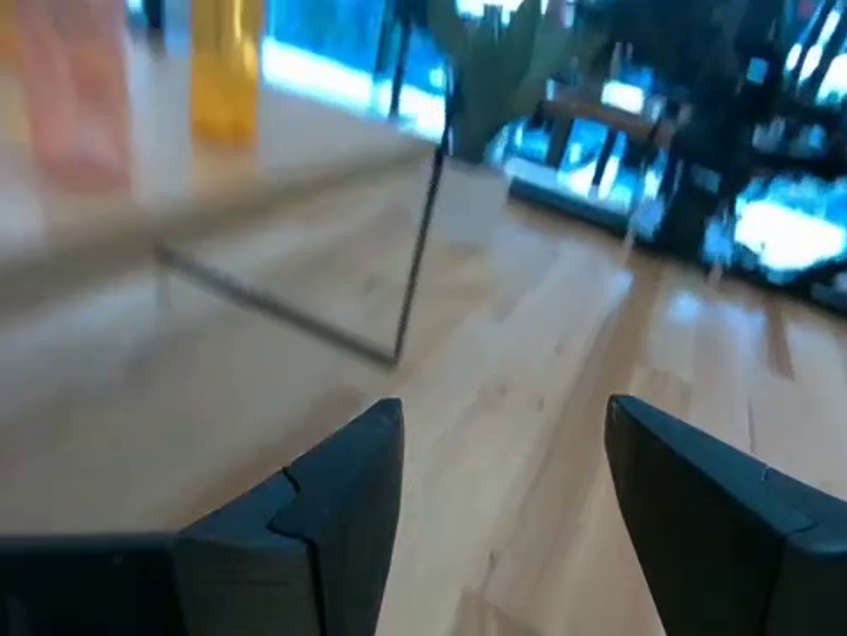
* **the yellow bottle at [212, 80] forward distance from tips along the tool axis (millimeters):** 120
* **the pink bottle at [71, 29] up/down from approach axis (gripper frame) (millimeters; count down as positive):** -76
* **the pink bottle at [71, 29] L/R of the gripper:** left
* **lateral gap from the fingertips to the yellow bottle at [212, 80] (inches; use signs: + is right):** -3.7
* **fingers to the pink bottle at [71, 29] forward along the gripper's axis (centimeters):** 6.1
